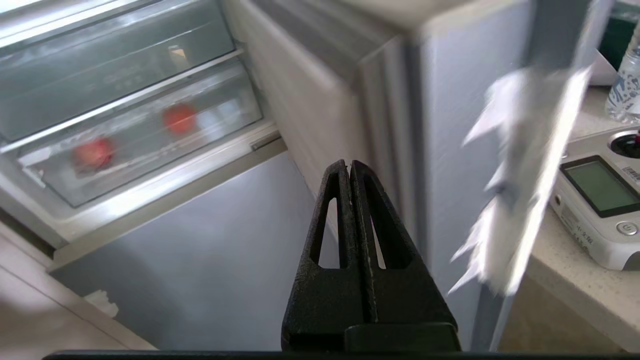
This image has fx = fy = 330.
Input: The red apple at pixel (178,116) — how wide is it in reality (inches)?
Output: Close to 2.6 in.
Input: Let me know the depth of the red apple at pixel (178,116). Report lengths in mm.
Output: The red apple at pixel (178,116) sits about 697 mm away.
